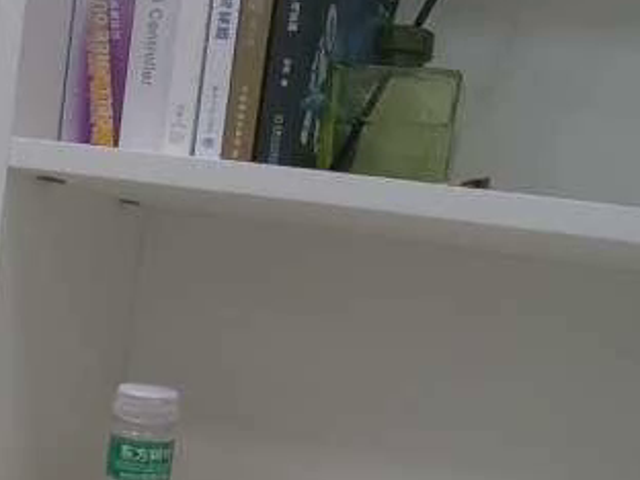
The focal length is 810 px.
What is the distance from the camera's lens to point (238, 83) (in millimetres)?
515

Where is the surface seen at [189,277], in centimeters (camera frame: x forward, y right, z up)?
(70.1, -11.5, -3.4)

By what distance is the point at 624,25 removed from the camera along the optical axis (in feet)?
2.193

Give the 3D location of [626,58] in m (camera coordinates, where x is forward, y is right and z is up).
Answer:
(0.667, 0.237, 0.139)

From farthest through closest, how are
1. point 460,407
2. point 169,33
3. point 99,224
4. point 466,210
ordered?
1. point 460,407
2. point 99,224
3. point 169,33
4. point 466,210

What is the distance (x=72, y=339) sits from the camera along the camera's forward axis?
1.940 feet

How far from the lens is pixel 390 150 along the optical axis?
1.847 feet

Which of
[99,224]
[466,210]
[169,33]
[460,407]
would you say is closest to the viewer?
[466,210]

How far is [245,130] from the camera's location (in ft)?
1.682

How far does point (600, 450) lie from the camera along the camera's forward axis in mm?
646

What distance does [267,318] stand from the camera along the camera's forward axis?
69.0 cm

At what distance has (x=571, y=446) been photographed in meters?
0.650

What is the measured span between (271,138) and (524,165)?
252 mm

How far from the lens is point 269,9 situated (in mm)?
516

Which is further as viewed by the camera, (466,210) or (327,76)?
(327,76)

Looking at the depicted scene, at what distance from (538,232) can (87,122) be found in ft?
0.970

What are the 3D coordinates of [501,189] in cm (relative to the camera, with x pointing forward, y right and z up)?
(67.4, 14.5, 3.9)

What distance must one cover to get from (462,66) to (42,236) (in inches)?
14.31

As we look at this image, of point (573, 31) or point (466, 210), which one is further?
point (573, 31)

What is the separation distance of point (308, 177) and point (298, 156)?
0.070 meters

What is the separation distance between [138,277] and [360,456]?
24.9cm

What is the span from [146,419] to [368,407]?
0.247 m

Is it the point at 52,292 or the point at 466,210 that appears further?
the point at 52,292
